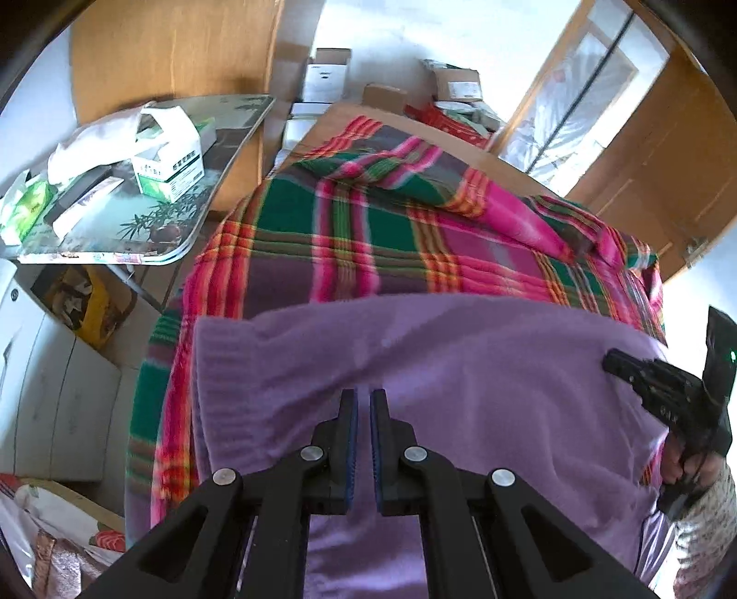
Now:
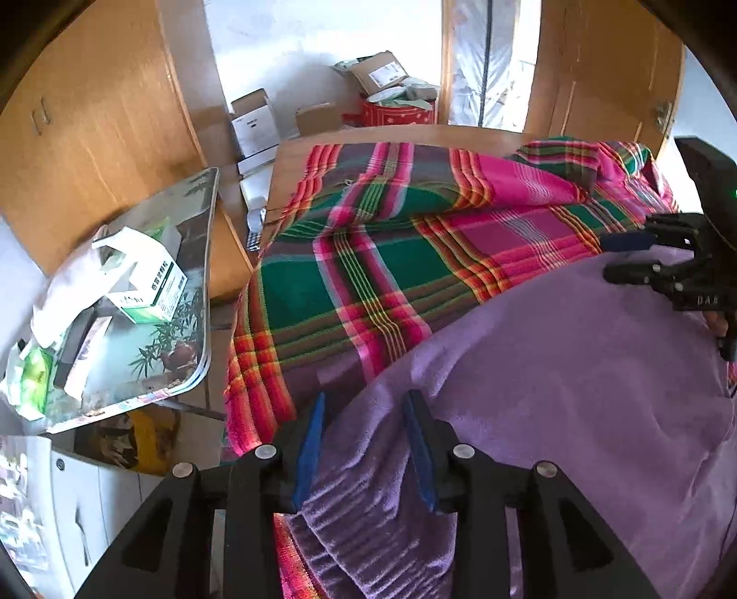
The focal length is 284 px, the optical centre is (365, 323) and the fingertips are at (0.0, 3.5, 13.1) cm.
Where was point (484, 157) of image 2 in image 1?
[496, 186]
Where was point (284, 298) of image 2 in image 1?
[278, 209]
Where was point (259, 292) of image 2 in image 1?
[261, 196]
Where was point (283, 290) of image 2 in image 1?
[280, 203]
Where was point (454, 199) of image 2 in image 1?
[447, 199]
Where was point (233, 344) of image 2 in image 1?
[222, 225]
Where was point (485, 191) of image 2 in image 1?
[479, 207]
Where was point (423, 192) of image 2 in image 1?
[425, 183]
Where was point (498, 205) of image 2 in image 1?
[485, 224]
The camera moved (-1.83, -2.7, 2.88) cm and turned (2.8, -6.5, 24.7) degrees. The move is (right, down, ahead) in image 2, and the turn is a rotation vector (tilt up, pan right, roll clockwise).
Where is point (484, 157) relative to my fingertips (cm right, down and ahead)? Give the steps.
Match in image 1: (496, 186)
Lens distortion: too large to triangulate
Estimated depth ≈ 23.7 cm
Right of the camera ≈ 12.2 cm
Down from the camera ≈ -17.2 cm
From the fingertips = (right, down, depth) − fingertips = (12.2, -17.2, 23.7) − (0.0, 3.5, 13.1) = (12.2, -20.7, 10.6) cm
Between the fingers? no
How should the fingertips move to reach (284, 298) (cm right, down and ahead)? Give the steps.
Match in image 1: (278, 209)
Lens distortion: too large to triangulate
Estimated depth ≈ 14.8 cm
Right of the camera ≈ -4.4 cm
Down from the camera ≈ -1.4 cm
From the fingertips = (right, down, depth) − fingertips = (-4.4, -1.4, 14.8) − (0.0, 3.5, 13.1) = (-4.4, -4.9, 1.7) cm
Between the fingers? no
